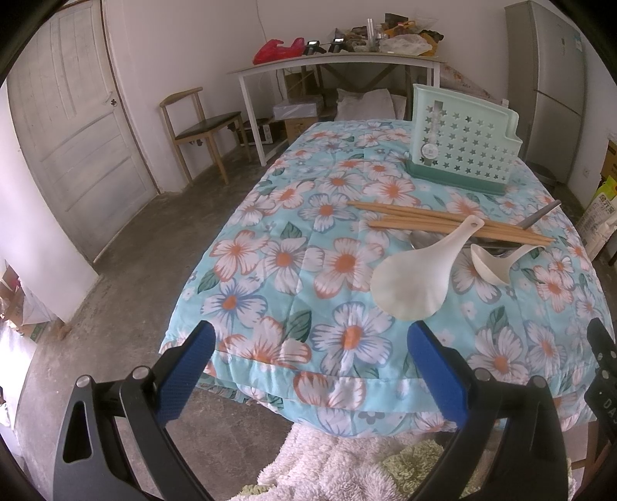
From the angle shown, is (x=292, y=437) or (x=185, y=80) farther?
(x=185, y=80)

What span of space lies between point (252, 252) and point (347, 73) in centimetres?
216.1

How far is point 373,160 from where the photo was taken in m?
0.350

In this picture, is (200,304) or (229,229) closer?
(200,304)

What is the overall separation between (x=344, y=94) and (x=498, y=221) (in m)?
1.647

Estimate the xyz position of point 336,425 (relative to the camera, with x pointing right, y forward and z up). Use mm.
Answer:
(20, 141, -121)

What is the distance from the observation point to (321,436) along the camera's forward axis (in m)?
0.158

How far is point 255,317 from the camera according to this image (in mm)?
194

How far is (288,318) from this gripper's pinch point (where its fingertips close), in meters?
0.063

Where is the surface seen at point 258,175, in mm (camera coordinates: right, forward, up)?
(-325, 1442, 541)

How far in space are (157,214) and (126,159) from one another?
505mm

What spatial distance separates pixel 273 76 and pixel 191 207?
5.227 feet

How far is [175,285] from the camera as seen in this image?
887 millimetres

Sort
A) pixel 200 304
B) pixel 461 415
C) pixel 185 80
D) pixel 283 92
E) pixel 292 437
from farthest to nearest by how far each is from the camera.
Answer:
pixel 283 92, pixel 185 80, pixel 200 304, pixel 292 437, pixel 461 415

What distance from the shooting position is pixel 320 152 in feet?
1.317

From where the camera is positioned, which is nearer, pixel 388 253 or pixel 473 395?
pixel 473 395

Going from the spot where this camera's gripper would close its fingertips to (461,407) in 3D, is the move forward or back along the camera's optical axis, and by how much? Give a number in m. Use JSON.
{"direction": "back", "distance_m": 0.079}

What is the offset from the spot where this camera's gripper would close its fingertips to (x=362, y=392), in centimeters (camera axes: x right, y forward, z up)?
(3.8, 1.4, -5.9)

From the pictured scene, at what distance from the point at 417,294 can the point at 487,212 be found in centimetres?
18.2

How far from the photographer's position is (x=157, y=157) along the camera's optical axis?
1326mm

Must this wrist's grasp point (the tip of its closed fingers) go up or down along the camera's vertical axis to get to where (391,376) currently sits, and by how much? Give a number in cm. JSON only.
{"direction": "down", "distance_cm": 4.8}

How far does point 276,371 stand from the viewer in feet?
0.539

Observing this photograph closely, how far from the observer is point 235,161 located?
66.32 inches

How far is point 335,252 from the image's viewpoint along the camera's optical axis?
0.747ft

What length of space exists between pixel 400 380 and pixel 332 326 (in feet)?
0.223

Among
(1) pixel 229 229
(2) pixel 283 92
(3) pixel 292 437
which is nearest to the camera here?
(3) pixel 292 437

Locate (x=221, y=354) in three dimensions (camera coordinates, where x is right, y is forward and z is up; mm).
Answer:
(-73, 178, -80)
